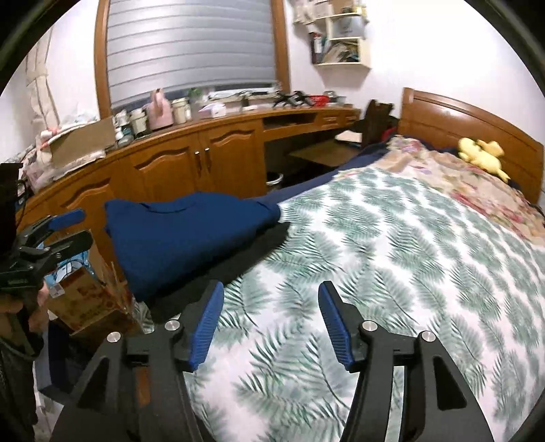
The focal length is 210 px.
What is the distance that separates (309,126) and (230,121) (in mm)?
682

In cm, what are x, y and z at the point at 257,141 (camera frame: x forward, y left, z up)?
(117.9, 8.7, 50.3)

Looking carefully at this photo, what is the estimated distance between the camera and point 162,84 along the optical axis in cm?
101.9

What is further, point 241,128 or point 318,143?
point 318,143

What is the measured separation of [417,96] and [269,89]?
1.252 metres

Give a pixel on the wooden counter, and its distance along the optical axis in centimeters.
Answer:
[191, 135], 90.2 centimeters

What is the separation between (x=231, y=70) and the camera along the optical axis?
1.256 meters

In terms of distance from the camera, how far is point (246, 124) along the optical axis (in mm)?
1081

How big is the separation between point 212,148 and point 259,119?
342 millimetres

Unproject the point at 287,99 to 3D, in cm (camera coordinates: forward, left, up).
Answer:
(143.7, -12.3, 99.7)

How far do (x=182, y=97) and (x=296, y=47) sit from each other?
1192 mm

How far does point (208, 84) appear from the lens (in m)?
1.208

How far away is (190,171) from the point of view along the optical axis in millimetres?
982

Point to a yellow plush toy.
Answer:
(481, 153)

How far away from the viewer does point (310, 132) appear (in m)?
1.444

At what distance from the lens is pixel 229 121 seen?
3.313ft

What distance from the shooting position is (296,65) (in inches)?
61.71
